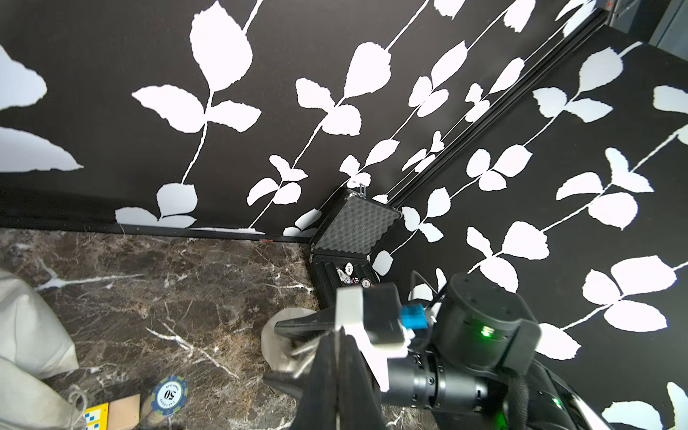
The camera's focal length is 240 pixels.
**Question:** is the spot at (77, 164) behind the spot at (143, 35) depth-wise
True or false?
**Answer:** true

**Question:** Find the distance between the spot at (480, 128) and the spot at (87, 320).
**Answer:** Around 98.6 cm, point to point.

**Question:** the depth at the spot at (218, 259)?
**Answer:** I'd estimate 53.6 cm.

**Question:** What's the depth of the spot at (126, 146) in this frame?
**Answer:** The spot at (126, 146) sits about 37.0 cm away.

